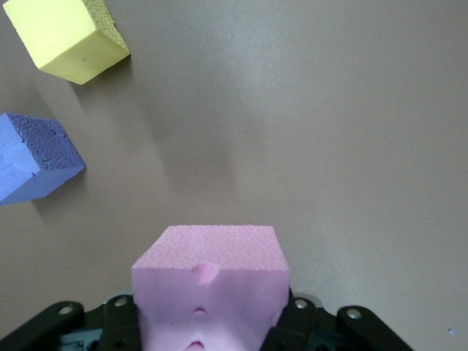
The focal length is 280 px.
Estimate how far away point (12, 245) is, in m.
0.319
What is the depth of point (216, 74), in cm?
27.8
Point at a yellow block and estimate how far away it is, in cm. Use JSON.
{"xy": [69, 33], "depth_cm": 22.8}
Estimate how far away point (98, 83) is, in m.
0.289
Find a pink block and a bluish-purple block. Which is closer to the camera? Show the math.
Pink block: at (210, 281), depth ≈ 9.8 cm
Bluish-purple block: at (33, 156), depth ≈ 24.0 cm
Compare the depths: 9.8 < 24.0
Closer to the camera: pink block
